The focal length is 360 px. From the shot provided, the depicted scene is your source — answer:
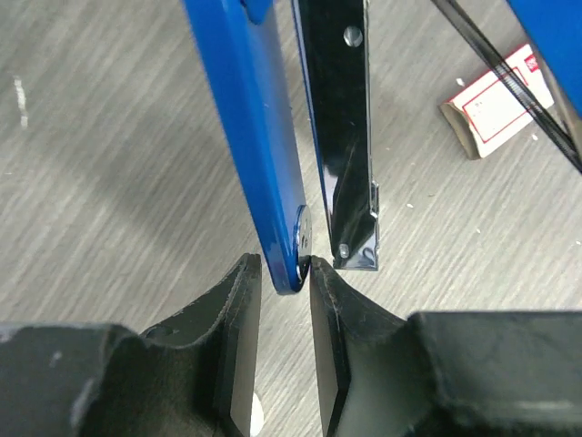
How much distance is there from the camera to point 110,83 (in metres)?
0.182

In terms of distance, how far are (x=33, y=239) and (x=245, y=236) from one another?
4.26 inches

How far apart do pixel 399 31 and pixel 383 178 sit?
85 millimetres

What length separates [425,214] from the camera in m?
0.215

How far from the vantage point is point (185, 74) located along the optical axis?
18.7 cm

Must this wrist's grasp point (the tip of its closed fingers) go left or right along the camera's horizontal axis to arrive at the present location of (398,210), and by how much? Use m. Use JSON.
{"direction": "right", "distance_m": 0.067}

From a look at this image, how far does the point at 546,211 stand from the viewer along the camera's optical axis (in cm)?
22.9

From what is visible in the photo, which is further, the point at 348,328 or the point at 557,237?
the point at 557,237

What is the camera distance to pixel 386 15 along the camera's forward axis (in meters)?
0.203

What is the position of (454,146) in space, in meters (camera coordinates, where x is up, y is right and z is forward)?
(0.045, 0.098, 0.215)

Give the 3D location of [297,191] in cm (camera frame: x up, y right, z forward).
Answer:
(1.0, 0.2, 12.1)

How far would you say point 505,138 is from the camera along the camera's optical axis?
208 mm

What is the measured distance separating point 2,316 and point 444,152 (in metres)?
0.259

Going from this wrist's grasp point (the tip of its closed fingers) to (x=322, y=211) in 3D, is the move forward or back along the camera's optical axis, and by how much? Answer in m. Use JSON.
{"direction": "forward", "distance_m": 0.056}

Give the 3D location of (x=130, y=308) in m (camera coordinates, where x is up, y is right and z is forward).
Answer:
(-0.047, -0.087, 0.191)

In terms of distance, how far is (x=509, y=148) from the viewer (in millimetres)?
222

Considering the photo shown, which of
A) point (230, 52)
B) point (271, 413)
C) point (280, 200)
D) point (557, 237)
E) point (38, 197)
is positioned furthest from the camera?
point (557, 237)

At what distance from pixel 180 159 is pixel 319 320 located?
0.128 m

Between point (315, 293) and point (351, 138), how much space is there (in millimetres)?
50

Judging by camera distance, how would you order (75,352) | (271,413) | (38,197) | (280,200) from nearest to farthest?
1. (75,352)
2. (280,200)
3. (38,197)
4. (271,413)

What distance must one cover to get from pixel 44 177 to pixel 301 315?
0.508 ft

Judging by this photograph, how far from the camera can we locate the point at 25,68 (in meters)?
0.175

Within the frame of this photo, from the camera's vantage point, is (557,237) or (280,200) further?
(557,237)

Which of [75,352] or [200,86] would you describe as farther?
[200,86]

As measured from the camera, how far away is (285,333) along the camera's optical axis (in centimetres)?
20.7

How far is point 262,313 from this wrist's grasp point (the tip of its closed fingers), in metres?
0.066

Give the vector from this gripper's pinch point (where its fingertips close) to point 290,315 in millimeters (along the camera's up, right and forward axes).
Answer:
(-37, 3, 57)
